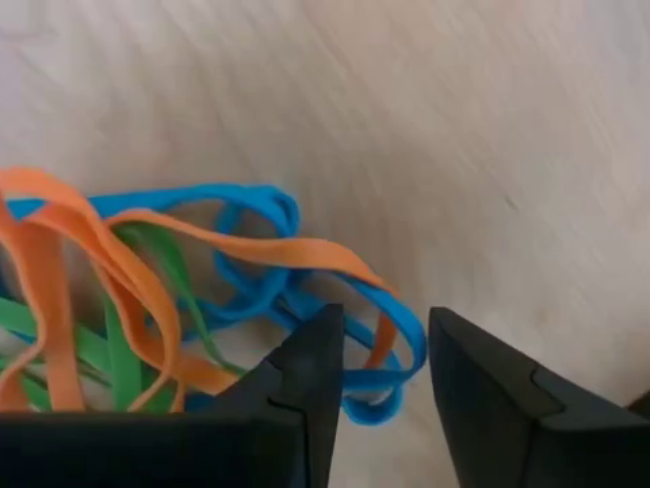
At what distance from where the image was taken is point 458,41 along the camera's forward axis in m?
0.095

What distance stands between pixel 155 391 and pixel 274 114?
0.225ft

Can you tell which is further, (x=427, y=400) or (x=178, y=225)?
(x=427, y=400)

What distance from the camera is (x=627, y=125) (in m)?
0.105

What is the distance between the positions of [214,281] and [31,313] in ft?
0.131

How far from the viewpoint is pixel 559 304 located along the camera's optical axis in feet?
0.399

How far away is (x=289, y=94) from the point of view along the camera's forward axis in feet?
0.314

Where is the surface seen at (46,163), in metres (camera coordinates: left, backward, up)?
(0.059, -0.096, 0.017)

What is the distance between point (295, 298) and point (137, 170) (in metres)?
0.046

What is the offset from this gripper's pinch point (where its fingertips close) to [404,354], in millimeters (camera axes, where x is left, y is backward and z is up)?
(-6, -12, -11)

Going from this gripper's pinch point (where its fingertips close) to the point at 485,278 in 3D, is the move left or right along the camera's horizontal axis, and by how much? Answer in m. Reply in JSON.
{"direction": "right", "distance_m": 0.027}

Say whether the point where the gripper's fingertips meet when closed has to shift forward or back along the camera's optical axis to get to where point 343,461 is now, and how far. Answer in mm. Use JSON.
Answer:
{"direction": "forward", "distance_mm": 24}

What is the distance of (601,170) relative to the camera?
109mm

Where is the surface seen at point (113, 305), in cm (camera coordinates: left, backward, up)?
(4.8, -10.1, -1.4)

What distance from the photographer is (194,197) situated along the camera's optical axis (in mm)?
98

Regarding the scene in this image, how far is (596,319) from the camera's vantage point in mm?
125

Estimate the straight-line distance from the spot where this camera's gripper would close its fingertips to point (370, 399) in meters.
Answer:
0.026

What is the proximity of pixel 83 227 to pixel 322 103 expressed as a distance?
0.056 meters

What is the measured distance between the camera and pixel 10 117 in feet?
0.302

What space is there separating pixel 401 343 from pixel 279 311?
3.5cm

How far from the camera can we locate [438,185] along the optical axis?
106mm

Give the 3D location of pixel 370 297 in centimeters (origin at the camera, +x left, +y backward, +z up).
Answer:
(-1.1, -10.4, -1.3)

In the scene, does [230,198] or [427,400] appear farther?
[427,400]

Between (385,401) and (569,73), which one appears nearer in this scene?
(569,73)

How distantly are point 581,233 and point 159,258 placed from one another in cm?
10.8
